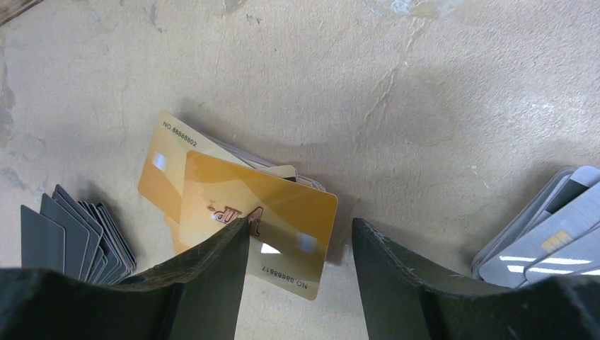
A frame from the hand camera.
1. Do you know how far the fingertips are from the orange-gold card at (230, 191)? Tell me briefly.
The distance from the fingertips to the orange-gold card at (230, 191) is 1.6 in.
